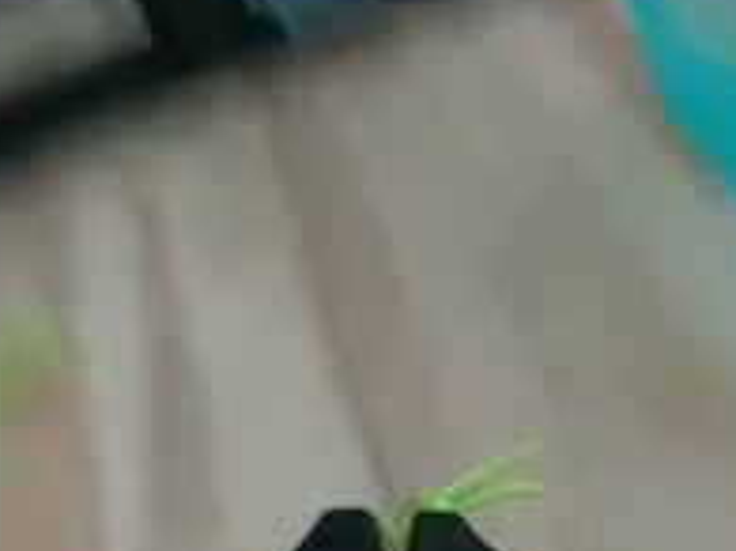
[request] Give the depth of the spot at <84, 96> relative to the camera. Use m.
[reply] Approx. 0.606 m
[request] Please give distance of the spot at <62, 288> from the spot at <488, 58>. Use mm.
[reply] Approx. 216 mm
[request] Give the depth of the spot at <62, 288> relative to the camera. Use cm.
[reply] Approx. 52.9 cm
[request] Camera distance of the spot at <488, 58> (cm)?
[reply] Approx. 56.3 cm
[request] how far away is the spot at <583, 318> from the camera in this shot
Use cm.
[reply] Approx. 42.5 cm
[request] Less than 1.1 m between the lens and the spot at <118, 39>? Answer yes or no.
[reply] Yes
